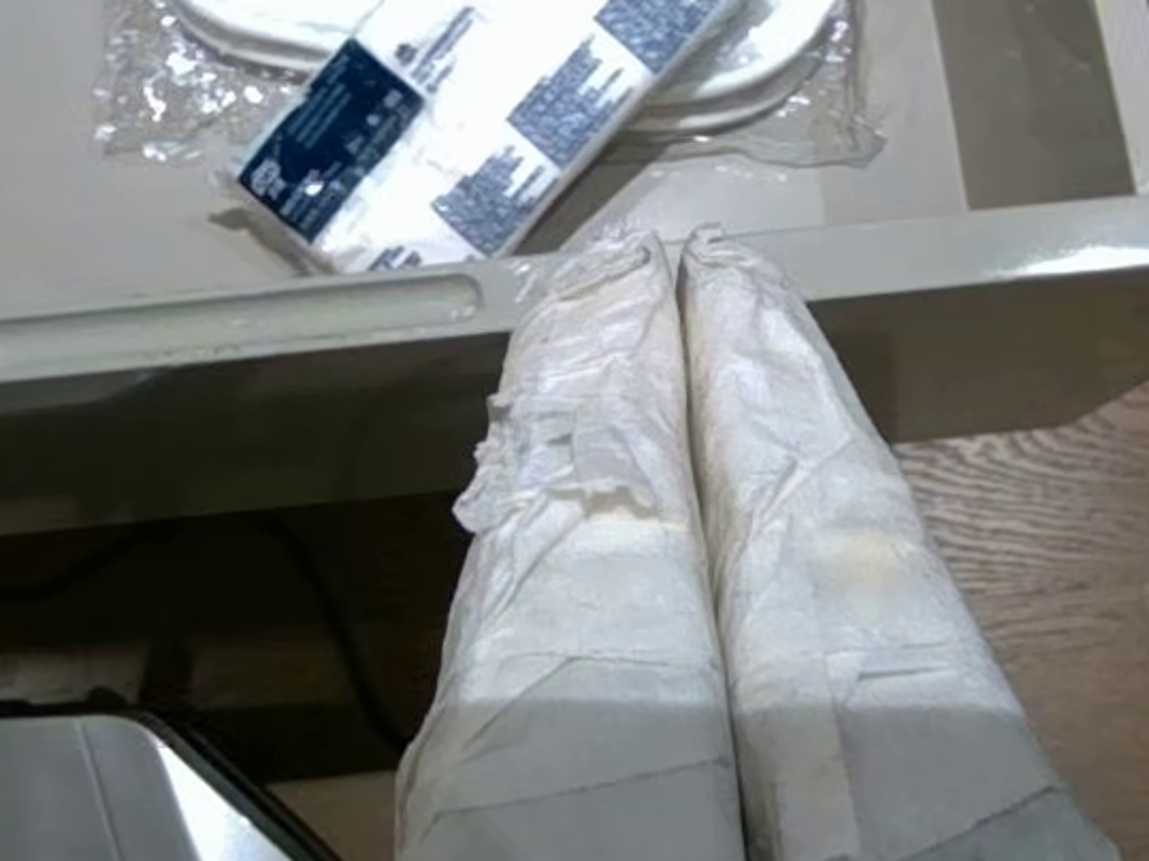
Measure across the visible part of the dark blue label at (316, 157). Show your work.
Real size ≈ 6.5 cm
Edge pixels: (273, 210), (390, 68)
Size in the image = √((390 - 273)² + (210 - 68)²) = 184 px
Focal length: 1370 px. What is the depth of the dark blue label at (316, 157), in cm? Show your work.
Distance = focal length · real size / size in the image = 1370 · 6.5 / 184 = 48.4 cm
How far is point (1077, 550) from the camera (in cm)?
84.0
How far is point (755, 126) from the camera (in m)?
0.518
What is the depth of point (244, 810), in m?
0.643
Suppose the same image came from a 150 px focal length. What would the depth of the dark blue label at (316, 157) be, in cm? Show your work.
Distance = focal length · real size / size in the image = 150 · 6.5 / 184 = 5.3 cm
